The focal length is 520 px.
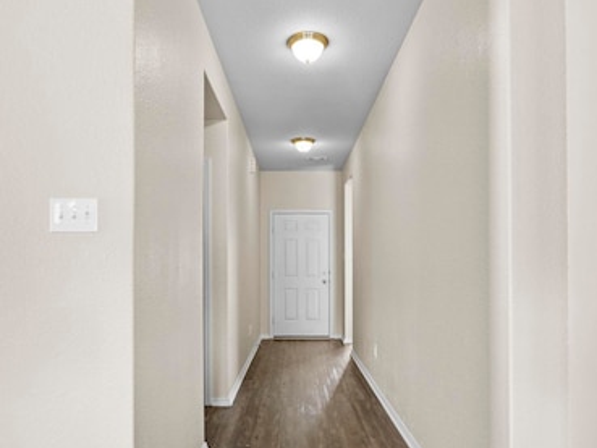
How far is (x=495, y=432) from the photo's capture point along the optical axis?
183 centimetres

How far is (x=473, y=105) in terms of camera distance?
87.1 inches

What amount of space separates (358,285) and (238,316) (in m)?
1.68

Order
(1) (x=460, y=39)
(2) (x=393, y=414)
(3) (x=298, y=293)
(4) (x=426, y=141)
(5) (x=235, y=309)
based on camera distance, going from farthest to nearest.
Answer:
(3) (x=298, y=293) > (5) (x=235, y=309) > (2) (x=393, y=414) > (4) (x=426, y=141) > (1) (x=460, y=39)

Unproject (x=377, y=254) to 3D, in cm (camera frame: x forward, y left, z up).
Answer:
(458, -70, -28)

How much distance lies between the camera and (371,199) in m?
4.96

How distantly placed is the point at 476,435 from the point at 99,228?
165 cm

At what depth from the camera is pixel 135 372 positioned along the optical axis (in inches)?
69.6

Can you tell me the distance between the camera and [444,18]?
2662 mm

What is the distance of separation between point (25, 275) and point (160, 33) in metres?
1.13

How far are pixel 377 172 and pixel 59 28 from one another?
10.6 ft

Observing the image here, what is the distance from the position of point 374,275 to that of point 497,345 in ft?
9.54

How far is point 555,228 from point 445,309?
2.81 ft

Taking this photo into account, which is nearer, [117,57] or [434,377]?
[117,57]

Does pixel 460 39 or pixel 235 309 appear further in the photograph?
pixel 235 309

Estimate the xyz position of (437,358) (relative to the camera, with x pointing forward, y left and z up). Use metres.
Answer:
(2.64, -0.72, -0.70)

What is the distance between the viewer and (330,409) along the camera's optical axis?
400 cm

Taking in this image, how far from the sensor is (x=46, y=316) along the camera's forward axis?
1.77 metres

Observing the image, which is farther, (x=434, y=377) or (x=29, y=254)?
(x=434, y=377)

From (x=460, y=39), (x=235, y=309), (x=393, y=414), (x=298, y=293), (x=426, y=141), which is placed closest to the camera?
(x=460, y=39)

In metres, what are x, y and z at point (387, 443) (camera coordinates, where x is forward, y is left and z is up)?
(3.24, -0.57, -1.41)

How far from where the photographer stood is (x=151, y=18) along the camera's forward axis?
2.09m

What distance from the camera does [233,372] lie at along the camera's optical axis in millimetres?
4403
